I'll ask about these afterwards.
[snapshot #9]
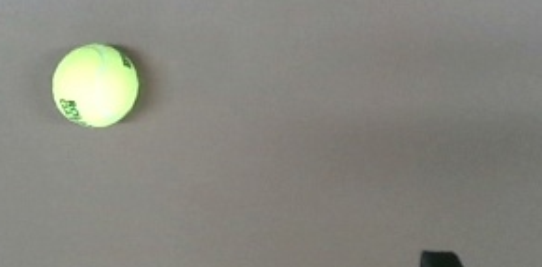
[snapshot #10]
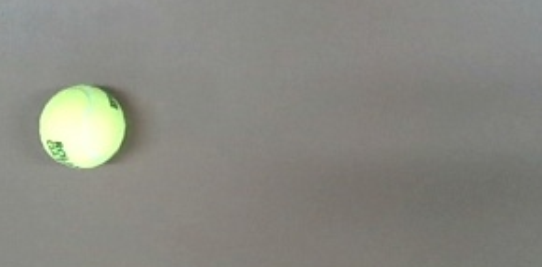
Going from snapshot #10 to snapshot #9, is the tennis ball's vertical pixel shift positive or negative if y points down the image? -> negative
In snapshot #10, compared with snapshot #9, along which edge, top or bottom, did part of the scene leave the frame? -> bottom
